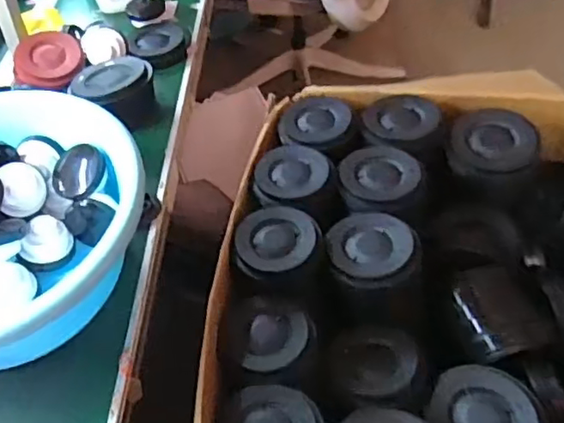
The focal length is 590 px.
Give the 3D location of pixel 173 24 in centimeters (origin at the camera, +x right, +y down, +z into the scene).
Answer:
(-19.6, -34.3, 103.8)

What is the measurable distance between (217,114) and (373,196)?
61.7cm

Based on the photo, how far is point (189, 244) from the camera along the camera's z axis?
1088mm

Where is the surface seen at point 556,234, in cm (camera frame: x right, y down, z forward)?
(36.8, 2.5, 94.6)

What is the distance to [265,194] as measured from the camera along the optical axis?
0.90m

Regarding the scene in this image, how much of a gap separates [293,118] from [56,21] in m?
0.47

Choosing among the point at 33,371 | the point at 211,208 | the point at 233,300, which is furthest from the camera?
the point at 211,208

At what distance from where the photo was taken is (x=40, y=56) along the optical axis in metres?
0.92

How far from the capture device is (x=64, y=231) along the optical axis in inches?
28.12

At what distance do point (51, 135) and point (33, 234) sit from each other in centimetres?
16.2

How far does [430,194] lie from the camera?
3.075ft

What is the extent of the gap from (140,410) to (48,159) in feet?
1.59

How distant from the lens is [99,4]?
3.586ft

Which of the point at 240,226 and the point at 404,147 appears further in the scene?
the point at 404,147

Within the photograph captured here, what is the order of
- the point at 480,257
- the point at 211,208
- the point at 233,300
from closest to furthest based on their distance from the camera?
the point at 233,300 < the point at 480,257 < the point at 211,208

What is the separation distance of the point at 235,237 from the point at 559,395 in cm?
42.8

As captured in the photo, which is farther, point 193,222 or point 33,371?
point 193,222

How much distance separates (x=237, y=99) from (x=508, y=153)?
0.66 meters

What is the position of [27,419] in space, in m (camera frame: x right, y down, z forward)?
(-0.274, 0.227, 0.619)

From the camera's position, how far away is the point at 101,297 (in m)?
0.69

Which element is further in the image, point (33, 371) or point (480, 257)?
point (480, 257)

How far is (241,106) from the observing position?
4.694 ft

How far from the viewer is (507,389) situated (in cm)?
78.2
